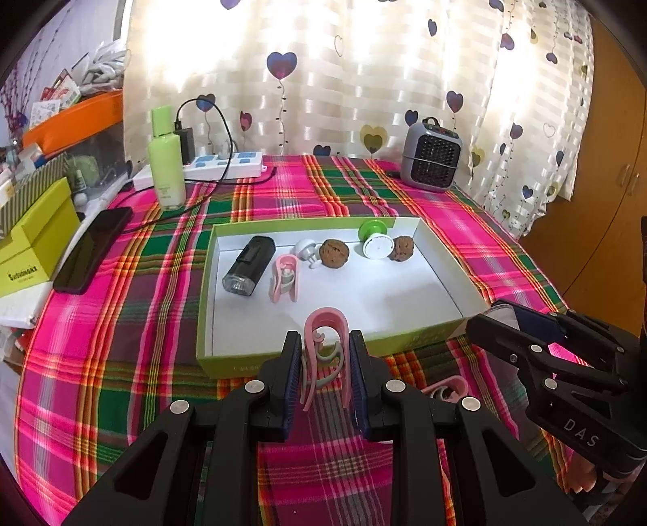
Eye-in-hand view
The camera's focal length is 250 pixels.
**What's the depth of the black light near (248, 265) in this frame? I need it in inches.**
about 8.4 inches

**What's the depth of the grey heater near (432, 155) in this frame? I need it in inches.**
about 15.4 inches

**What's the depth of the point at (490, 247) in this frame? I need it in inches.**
about 13.1 inches

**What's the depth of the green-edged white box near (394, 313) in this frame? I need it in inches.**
about 8.7 inches

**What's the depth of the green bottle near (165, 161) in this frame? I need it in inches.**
about 10.1 inches

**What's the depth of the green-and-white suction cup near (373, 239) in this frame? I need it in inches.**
about 9.8 inches

